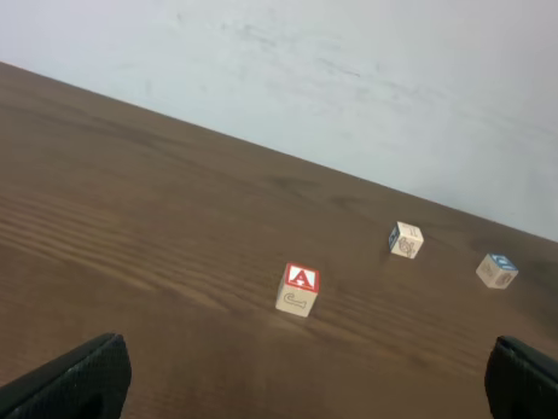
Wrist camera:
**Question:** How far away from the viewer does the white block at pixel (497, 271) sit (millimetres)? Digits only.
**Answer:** 464

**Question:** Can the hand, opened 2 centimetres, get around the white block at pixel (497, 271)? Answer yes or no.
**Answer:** no

